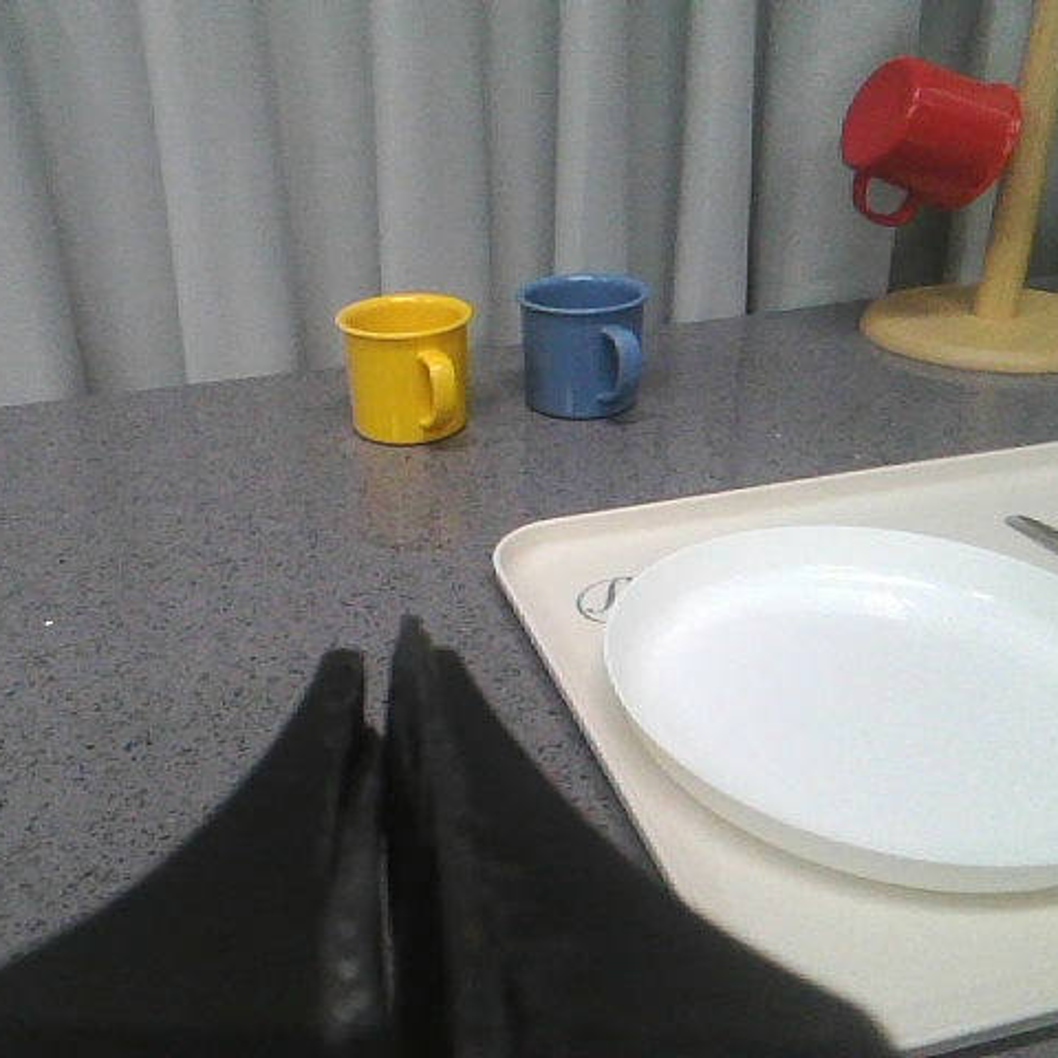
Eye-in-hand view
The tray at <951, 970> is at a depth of 28.1 cm.
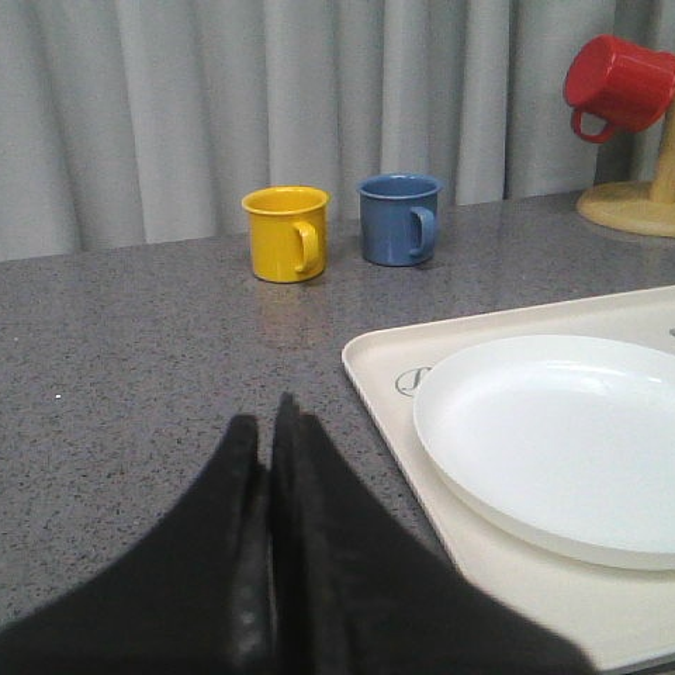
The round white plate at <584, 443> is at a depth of 37.9 cm.
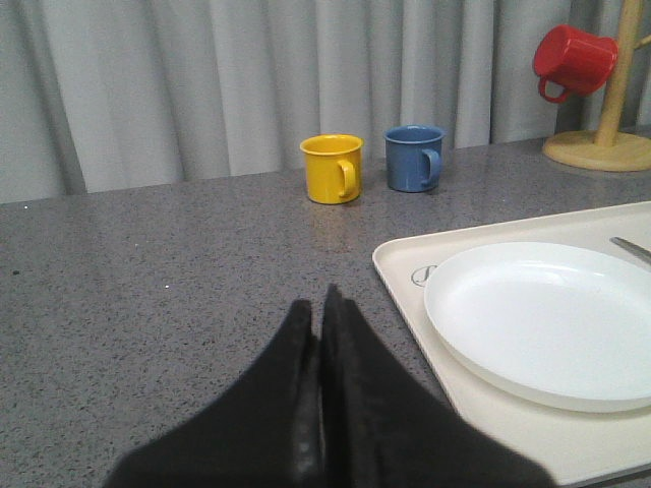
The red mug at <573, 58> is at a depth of 61.3 cm.
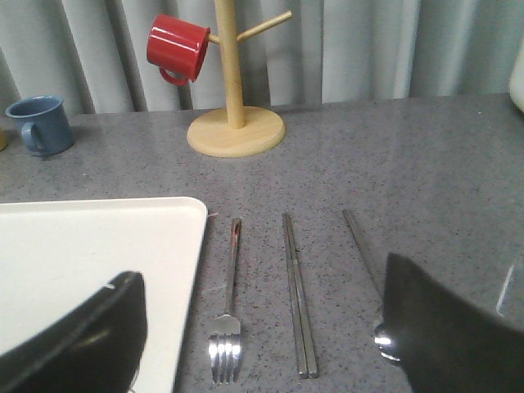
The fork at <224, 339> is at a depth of 32.3 cm.
